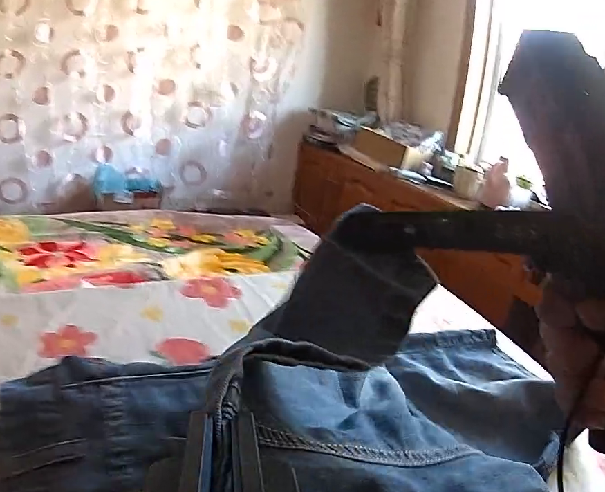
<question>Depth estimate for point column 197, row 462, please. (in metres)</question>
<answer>0.082 m, roughly.</answer>
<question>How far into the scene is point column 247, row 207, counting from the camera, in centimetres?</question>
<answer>231.9 cm or so.</answer>
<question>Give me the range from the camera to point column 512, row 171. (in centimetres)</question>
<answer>It's 169.0 cm away.</answer>
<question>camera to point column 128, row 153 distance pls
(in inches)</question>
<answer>Maybe 75.0 in.</answer>
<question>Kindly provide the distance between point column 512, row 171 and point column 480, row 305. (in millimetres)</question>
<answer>I'd say 625 mm.</answer>
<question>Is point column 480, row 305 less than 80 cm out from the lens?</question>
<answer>No.</answer>
